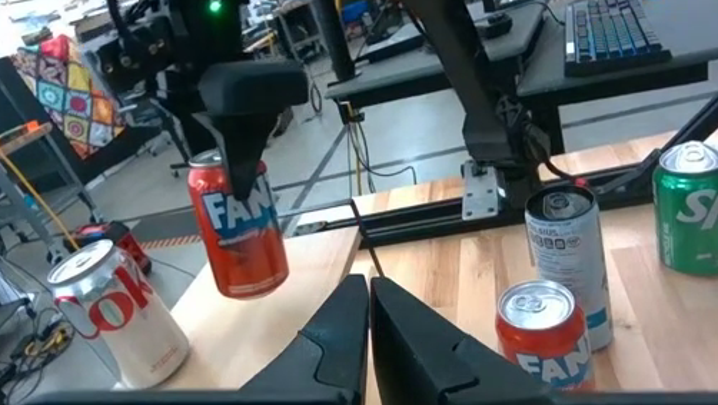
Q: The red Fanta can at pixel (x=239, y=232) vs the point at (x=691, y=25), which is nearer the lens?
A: the red Fanta can at pixel (x=239, y=232)
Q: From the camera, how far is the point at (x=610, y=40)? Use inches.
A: approximately 35.0 in
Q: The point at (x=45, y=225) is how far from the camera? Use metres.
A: approximately 3.466 m
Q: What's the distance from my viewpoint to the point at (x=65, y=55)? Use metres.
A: approximately 4.933 m
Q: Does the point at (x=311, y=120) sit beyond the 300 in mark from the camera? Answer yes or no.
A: no
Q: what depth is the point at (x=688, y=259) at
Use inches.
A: approximately 18.7 in
